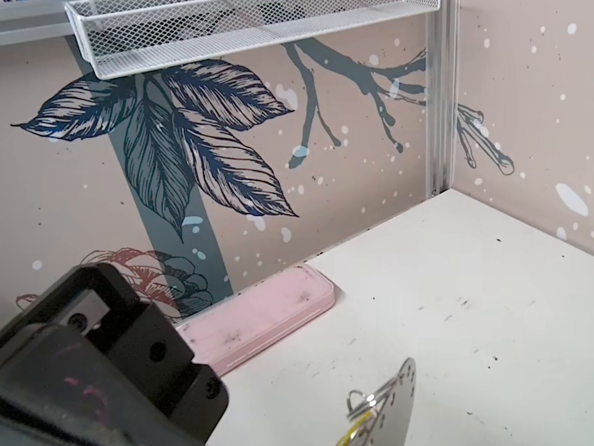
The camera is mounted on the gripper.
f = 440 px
For the log: distance between point [228, 238] and point [492, 98] in centimeters? 49 cm
Determine whether point [26, 181] or point [492, 98] is closer to the camera. Point [26, 181]
what depth is point [308, 5] at
[centimeters] 61 cm
Estimate the distance between the camera and point [193, 286]. [centimeters] 72 cm
From the camera, how far is point [420, 40] in centimeters? 77 cm
If you measured straight from point [420, 40] to point [26, 181] with a ruler, what would you get in centimeters? 61 cm
Please report the distance between the lens and point [228, 238]. [centimeters] 72 cm
